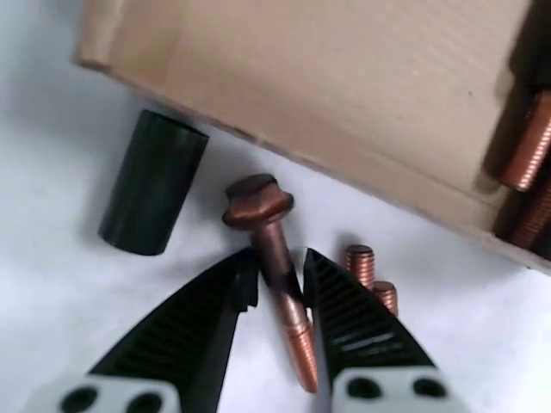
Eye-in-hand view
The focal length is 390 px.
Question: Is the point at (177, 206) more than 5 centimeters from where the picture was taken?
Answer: Yes.

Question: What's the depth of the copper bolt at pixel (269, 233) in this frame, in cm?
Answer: 10.8 centimeters.

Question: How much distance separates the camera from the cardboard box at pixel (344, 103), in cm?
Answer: 11.1 centimeters.

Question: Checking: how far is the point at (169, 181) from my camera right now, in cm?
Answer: 9.4 centimeters.

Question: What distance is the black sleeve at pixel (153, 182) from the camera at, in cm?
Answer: 9.3 centimeters.

